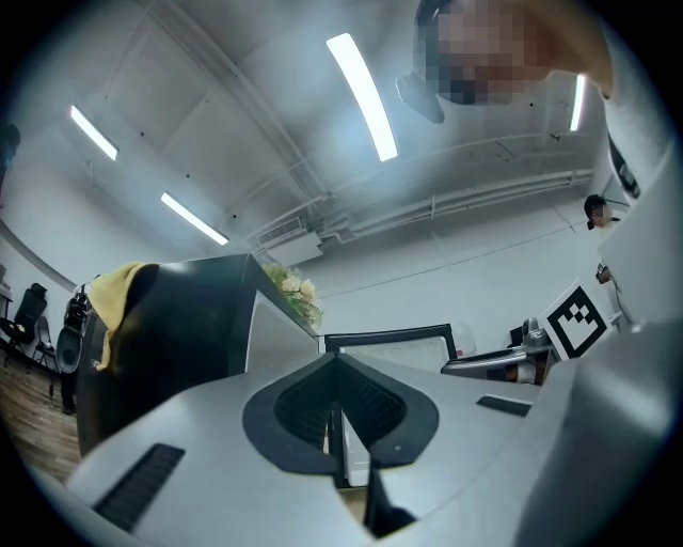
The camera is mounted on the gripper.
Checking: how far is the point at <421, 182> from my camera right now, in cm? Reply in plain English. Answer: The camera is separated from the point at <421, 182> by 218.4 cm.
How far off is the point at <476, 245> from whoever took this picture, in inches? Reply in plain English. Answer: In this image, the depth of the point at <476, 245> is roughly 74.1 in.
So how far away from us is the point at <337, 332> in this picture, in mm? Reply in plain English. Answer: The camera is separated from the point at <337, 332> by 2249 mm.
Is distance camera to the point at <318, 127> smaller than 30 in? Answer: No
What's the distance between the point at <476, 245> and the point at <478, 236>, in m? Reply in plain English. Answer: The point at <478, 236> lies at a distance from the point at <476, 245> of about 0.167 m.
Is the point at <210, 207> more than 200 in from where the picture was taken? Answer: No
